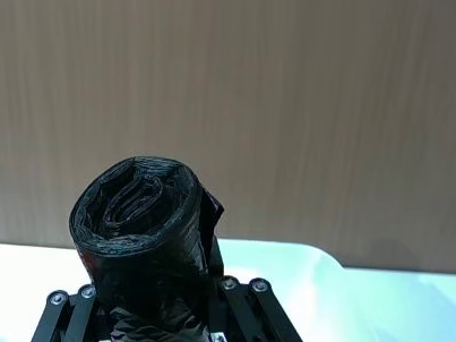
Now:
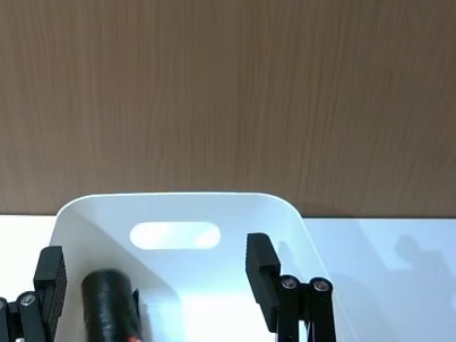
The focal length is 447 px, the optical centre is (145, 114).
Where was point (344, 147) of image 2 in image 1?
[379, 198]
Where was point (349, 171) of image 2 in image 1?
[382, 221]
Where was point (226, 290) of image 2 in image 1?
hidden
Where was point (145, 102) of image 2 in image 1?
[189, 146]
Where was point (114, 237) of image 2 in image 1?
hidden
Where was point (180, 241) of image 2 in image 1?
hidden
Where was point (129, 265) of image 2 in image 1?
hidden
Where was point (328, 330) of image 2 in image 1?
on the gripper
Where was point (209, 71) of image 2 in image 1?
[253, 121]
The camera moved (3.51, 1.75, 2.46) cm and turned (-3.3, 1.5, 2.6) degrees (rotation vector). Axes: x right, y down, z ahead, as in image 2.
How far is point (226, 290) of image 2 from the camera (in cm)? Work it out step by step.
Match in image 1: hidden, so can't triangulate
Depth by eye: about 41.0 cm
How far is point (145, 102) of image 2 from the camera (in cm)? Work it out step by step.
Match in image 1: (189, 146)
Lens distortion: small
Corrected for the turn = (189, 146) rotated by (3.3, -1.5, -2.6) degrees = (178, 118)
Shift in x = 178 - 145 = 33 px
Pixels from centre = 178 - 145 = 33 px
Depth = (focal length * move right - pixels from centre * move ahead) / shift = (447 * 3.51 - 33 * 2.46) / 33 = (1568.97 - 81.18) / 33 = 1487.79 / 33 = 45.1 cm
